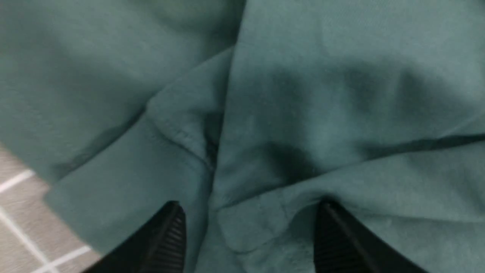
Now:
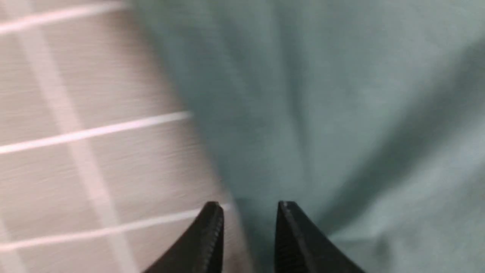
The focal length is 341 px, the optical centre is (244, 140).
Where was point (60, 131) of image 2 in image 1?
out of view
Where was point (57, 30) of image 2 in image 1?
out of view
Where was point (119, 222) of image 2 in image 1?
out of view
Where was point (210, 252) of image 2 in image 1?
on the gripper
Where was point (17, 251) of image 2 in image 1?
out of view
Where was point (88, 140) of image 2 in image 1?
out of view
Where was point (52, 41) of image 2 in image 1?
out of view
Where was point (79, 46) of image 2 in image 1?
out of view
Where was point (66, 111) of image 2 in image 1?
out of view
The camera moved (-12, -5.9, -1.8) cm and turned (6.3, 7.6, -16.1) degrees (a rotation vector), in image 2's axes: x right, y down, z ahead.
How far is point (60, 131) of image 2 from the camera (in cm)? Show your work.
Match in image 1: out of view, so can't triangulate
Depth: about 12.3 cm
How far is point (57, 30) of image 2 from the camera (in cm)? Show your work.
Match in image 1: out of view, so can't triangulate
Depth: about 11.3 cm
